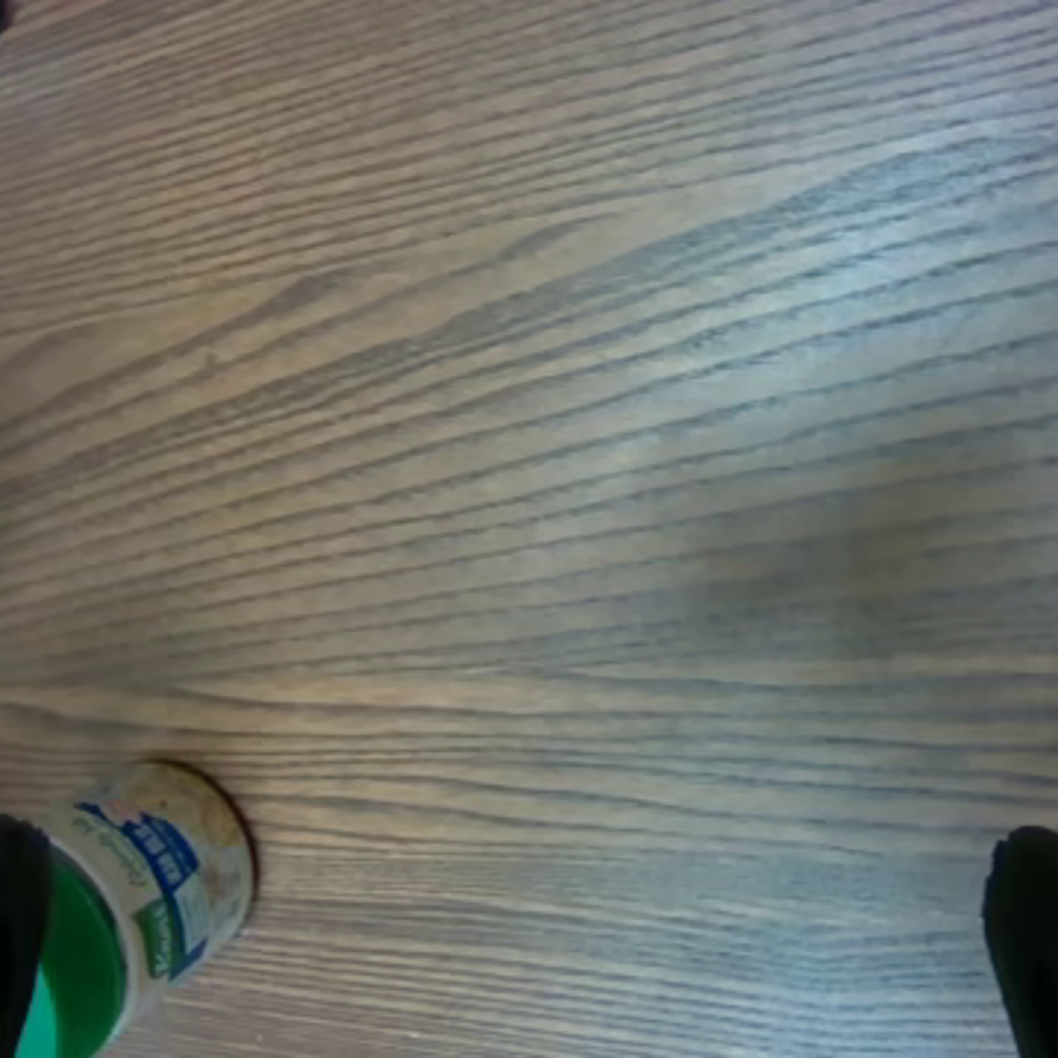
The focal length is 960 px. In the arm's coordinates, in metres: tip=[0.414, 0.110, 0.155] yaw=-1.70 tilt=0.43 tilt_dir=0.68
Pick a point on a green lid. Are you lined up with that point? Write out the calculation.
Green lid: at (77, 1003)
Going straight down, the gripper lands at: (733, 578)
Gap right in the picture ≈ -0.150 m
Gap up in the picture ≈ -0.105 m
Picture right, in the arm's axes = (cos(yaw), sin(yaw)) = (cos(-1.70), sin(-1.70)) = (-0.129, -0.992)
Picture up, in the arm's axes = (-sin(yaw), cos(yaw)) = (0.992, -0.129)
Move = gap right × picture right + gap up × picture up = -0.150 × (-0.129, -0.992) + (-0.105) × (0.992, -0.129) = (-0.085, 0.162) m
New position = tip + move = (0.414, 0.110) + (-0.085, 0.162) = (0.329, 0.272) m
Length of the move = √((-0.085)² + 0.162²) = 0.183 m
Lined up (within 0.02 m)? 0.183 ≥ 0.02, so no
